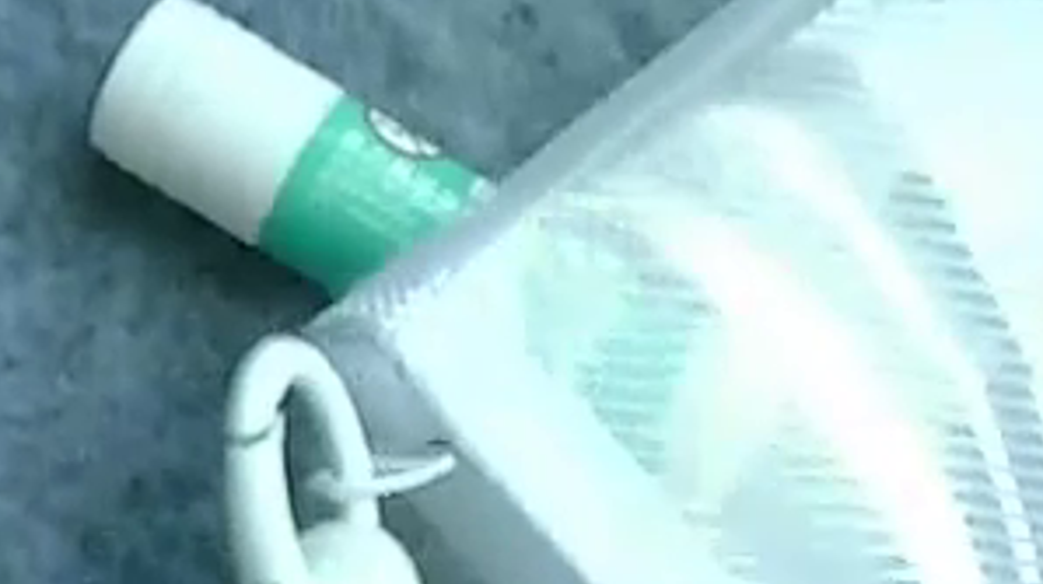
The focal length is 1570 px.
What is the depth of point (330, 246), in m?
0.166
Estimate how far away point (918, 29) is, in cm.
18.7
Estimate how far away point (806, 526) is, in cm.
17.9
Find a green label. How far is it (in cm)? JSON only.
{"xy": [365, 190], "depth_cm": 16.4}
